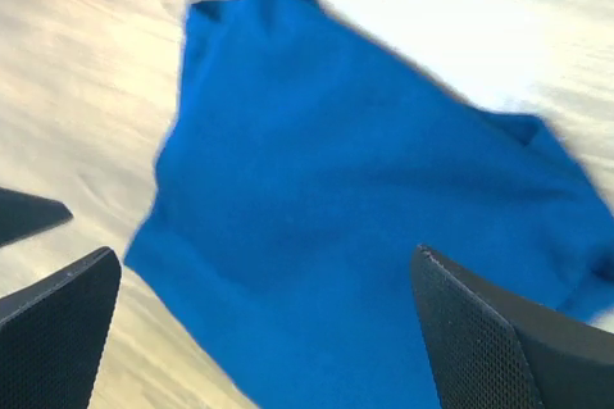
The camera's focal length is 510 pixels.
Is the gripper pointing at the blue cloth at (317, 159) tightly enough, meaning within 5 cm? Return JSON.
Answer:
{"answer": false}
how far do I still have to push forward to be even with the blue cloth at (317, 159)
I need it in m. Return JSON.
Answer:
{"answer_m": 0.113}
